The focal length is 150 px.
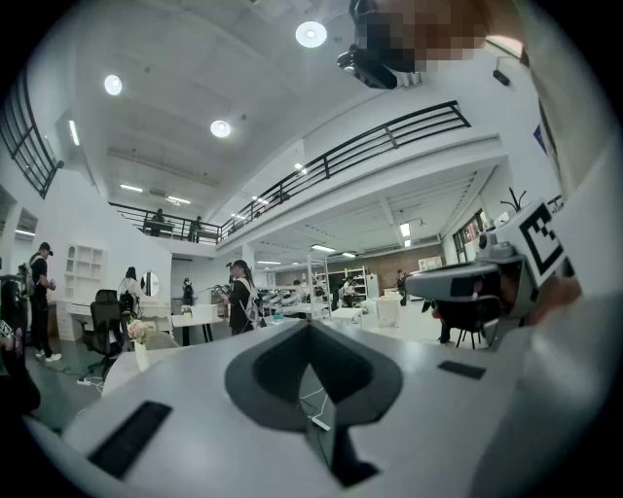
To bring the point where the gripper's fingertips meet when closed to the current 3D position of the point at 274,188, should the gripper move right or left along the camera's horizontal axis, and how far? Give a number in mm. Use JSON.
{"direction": "left", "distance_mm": 897}

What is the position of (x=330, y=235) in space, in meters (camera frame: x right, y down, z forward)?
(0.668, -0.407, 4.618)

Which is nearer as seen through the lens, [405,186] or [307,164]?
[405,186]

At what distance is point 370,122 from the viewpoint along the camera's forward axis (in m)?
2.347

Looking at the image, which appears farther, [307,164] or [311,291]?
[307,164]

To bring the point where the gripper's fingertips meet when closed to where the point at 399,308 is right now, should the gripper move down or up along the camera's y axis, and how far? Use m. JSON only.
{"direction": "down", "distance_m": 1.621}

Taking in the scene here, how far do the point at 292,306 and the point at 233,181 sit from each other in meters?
5.302

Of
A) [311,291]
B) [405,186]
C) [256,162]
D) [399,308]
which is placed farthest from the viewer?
[256,162]

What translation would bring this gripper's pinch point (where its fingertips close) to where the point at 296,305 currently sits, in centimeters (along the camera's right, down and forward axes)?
(-28.3, 116.5, 288.2)

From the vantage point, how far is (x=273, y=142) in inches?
155.47

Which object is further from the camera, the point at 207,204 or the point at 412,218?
the point at 207,204

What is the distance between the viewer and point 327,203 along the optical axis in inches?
92.88

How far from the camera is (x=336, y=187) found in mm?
2252

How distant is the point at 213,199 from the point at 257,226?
4.968 m

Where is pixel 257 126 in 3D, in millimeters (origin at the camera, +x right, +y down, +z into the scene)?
(-1592, -3747, 3615)

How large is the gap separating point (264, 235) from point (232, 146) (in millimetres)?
3742

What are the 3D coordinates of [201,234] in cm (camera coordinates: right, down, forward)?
(-432.6, -55.6, 515.7)

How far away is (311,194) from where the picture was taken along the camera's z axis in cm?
250.3

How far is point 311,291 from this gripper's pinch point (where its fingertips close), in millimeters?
2439

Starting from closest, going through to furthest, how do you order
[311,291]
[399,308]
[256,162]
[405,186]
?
[405,186] → [311,291] → [399,308] → [256,162]

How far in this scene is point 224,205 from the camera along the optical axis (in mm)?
6527

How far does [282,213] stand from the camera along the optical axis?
2.956m

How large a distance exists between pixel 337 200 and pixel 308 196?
1.858 feet

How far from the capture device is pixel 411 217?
3.473 meters

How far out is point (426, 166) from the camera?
151.0 centimetres

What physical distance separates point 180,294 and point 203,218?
14.868 feet

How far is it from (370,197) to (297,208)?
133.2 cm
